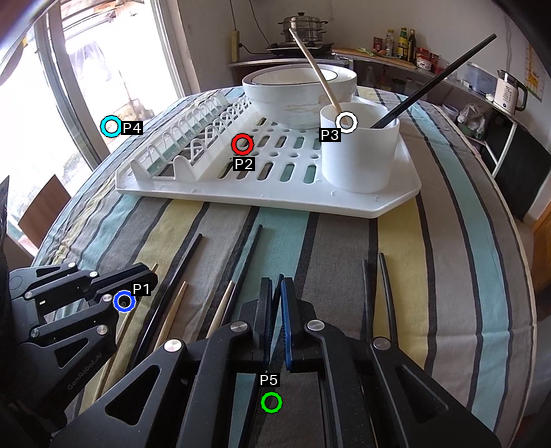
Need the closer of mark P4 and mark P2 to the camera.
Mark P2
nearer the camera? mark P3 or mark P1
Mark P1
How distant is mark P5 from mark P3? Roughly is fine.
22 cm
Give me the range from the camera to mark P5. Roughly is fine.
10 cm
